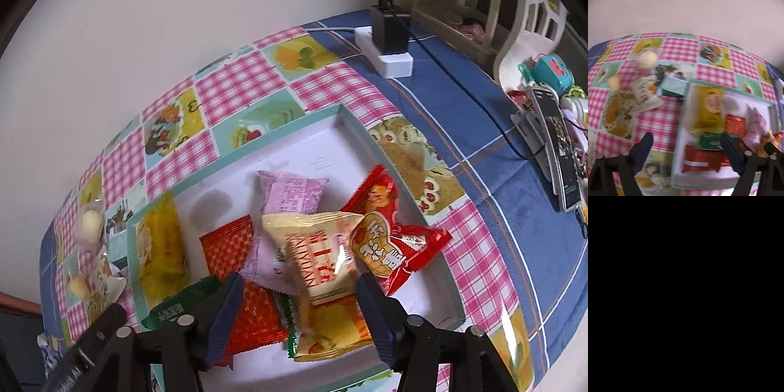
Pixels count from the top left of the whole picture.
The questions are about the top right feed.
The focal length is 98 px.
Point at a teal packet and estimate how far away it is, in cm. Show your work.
Location: (674, 85)
Opposite edges: (662, 82), (686, 89)
Size in the image = √((686 - 662)² + (89 - 82)²) = 25 px
Real size ≈ 5.6 cm
Depth = focal length · real size / size in the image = 98 · 5.6 / 25 = 22.0 cm
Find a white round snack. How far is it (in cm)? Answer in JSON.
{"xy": [647, 59], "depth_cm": 22.3}
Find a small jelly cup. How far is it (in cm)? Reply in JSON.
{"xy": [613, 82], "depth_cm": 19.9}
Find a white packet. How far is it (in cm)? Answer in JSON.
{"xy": [645, 95], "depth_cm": 20.5}
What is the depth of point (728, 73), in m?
0.275
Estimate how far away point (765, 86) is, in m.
0.280
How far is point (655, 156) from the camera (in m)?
0.180
